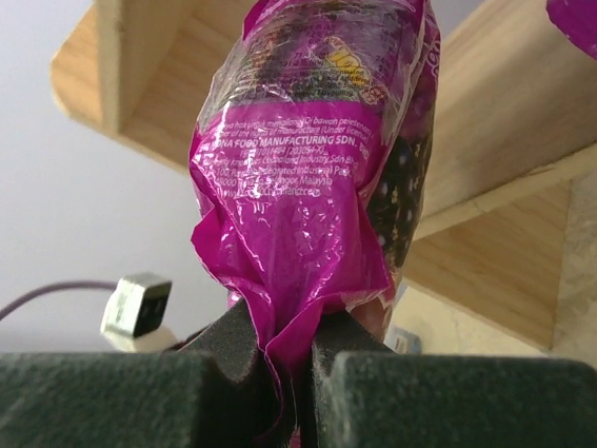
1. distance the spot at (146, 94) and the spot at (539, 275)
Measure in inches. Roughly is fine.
15 in.
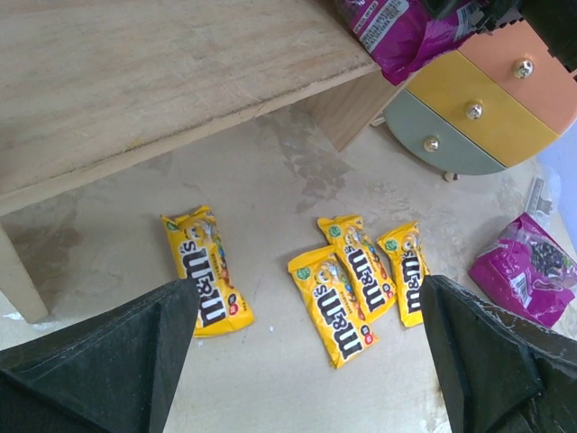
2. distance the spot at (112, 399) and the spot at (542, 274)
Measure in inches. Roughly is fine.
22 in.
